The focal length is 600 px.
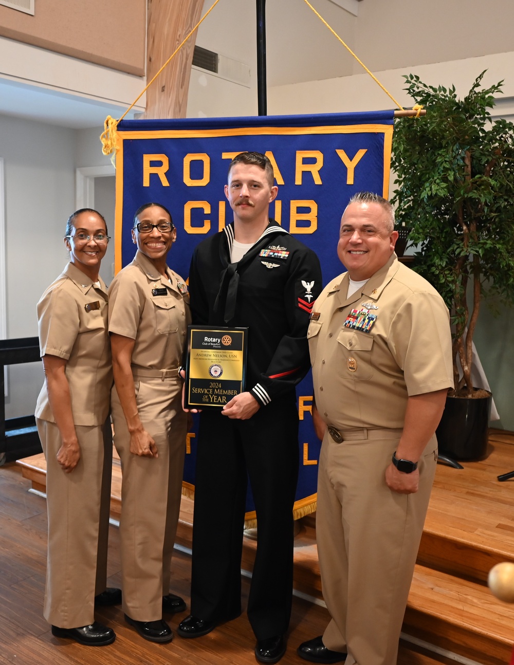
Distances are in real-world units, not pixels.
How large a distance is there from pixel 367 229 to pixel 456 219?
2007 mm

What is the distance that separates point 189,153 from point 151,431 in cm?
128

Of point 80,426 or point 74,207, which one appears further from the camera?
point 74,207

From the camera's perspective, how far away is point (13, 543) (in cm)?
306

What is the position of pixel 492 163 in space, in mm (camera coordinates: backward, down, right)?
(-3447, -967, 1343)

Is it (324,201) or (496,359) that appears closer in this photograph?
(324,201)

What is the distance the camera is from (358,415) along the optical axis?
185 centimetres

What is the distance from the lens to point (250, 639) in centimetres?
228

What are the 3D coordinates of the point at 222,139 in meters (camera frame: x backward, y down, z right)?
(-2.68, -0.86, -0.15)

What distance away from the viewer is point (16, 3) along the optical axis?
3246mm

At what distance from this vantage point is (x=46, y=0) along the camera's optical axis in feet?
11.1

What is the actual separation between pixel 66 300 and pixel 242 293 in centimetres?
61

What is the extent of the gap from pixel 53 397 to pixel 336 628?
1281 mm

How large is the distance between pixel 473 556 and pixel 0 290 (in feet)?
14.8

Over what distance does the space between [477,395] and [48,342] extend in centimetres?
267

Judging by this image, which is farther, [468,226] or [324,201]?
[468,226]

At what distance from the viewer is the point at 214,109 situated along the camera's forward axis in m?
4.77

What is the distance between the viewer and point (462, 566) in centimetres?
258

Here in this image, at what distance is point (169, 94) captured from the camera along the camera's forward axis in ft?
10.8

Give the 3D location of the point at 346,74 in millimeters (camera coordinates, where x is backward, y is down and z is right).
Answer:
(-6113, -2616, 903)

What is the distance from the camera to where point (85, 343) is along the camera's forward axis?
2.15m

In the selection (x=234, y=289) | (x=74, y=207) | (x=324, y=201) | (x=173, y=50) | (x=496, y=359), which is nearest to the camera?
(x=234, y=289)

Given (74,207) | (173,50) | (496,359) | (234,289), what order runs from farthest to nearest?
(74,207) → (496,359) → (173,50) → (234,289)
